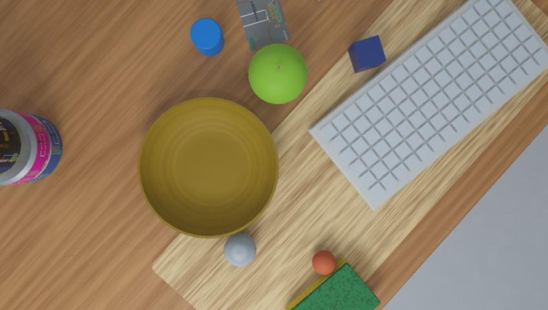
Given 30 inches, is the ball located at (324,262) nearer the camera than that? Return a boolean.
true

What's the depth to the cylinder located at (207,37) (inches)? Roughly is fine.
19 inches.

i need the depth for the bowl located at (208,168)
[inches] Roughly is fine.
About 20 inches.

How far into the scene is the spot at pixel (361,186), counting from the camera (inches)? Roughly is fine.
It's about 20 inches away.

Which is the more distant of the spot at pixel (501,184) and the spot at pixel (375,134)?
The spot at pixel (501,184), by depth.

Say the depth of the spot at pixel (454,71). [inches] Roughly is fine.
Depth: 20 inches.

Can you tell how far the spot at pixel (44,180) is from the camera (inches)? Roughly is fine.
That's 20 inches.

